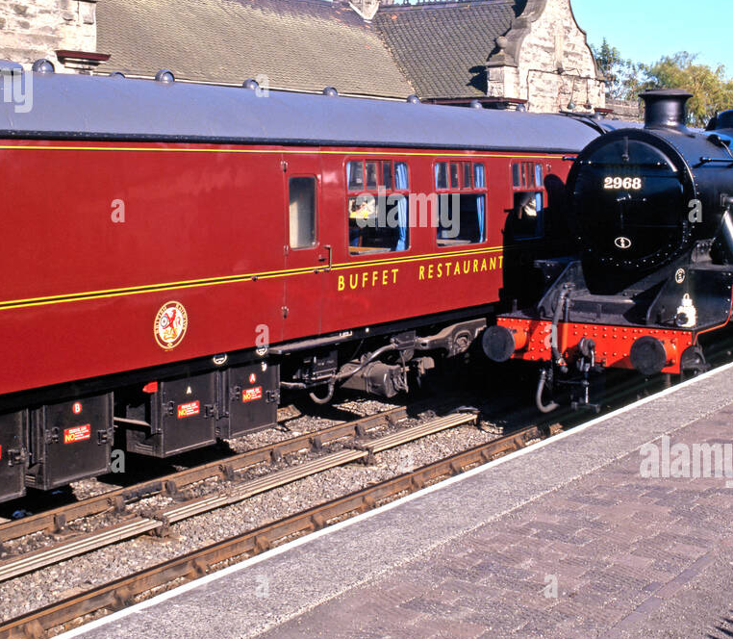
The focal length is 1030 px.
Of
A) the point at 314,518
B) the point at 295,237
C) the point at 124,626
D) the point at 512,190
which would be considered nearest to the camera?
the point at 124,626

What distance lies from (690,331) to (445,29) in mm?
24823

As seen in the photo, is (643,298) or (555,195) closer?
(643,298)

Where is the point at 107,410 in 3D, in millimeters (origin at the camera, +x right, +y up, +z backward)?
(-2221, -773, -8989)

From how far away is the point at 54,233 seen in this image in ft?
26.4

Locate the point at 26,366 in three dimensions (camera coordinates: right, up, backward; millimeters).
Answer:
(-2590, -349, -7991)

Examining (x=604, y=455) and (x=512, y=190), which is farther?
(x=512, y=190)

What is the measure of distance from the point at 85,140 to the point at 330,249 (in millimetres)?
3250

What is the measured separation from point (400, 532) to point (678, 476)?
2.58 metres

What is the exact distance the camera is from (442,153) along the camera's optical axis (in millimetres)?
12264

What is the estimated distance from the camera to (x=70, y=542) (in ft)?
26.7

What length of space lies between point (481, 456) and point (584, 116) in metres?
8.59

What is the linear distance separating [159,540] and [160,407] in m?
1.38

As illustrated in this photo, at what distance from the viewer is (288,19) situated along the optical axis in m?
29.0

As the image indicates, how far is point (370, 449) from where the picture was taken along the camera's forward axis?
35.0 ft

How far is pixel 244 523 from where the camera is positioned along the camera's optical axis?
8.93 m

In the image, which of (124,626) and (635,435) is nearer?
(124,626)

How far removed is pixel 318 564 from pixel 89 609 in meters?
1.60

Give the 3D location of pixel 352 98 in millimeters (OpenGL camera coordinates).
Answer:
(-162, 2566, -11835)

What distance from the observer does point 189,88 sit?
32.0 feet

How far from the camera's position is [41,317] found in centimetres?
805

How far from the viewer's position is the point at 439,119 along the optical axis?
1257cm

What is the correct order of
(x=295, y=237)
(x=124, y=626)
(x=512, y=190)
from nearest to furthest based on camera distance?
1. (x=124, y=626)
2. (x=295, y=237)
3. (x=512, y=190)
